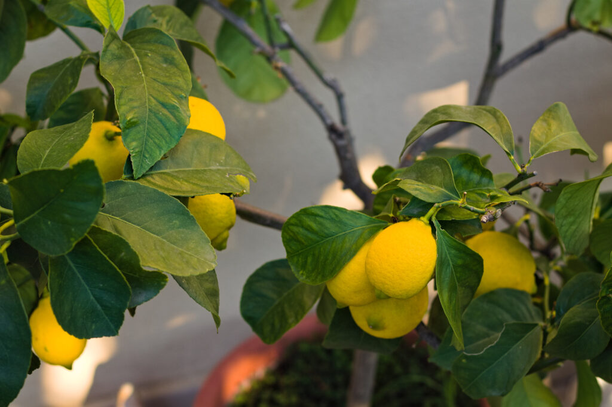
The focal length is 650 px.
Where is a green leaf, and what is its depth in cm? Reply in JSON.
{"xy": [147, 92], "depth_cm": 51.3}
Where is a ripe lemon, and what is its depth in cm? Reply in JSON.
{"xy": [391, 315], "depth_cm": 53.5}
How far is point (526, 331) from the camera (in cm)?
57.5
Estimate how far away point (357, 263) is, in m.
0.511
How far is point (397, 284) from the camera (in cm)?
47.8
